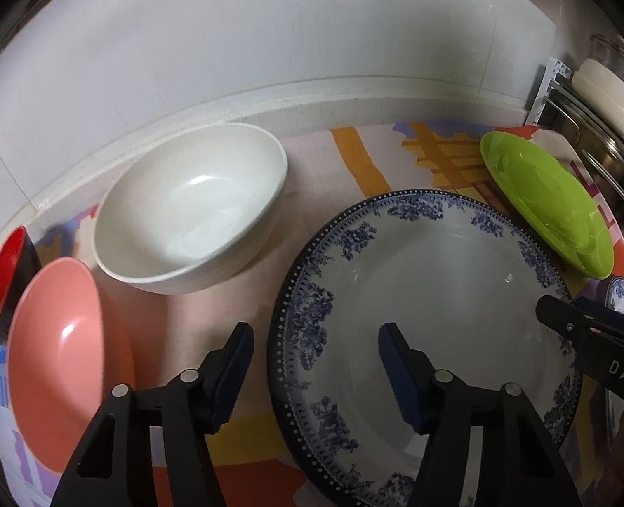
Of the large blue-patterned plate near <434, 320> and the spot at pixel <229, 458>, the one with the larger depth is the large blue-patterned plate near <434, 320>.
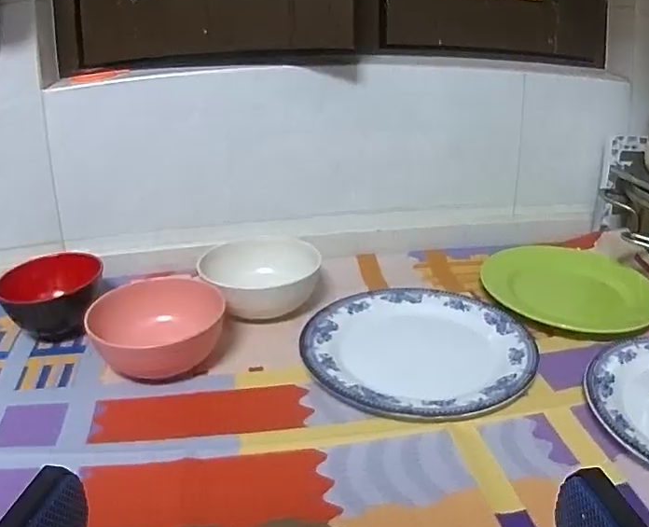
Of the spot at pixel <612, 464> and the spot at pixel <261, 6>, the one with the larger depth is the spot at pixel <261, 6>.
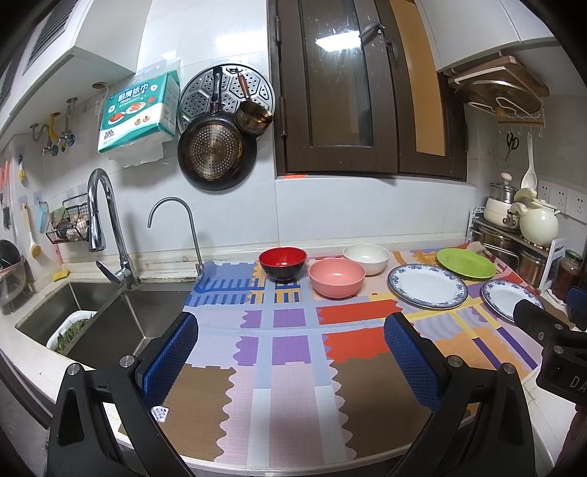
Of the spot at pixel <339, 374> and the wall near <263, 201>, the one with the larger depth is the wall near <263, 201>.
